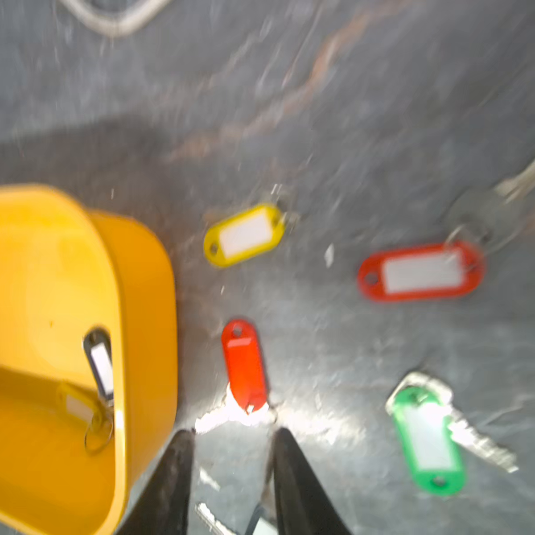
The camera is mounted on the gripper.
### how wide would u say the red-tagged key at <442, 270> is
2 cm

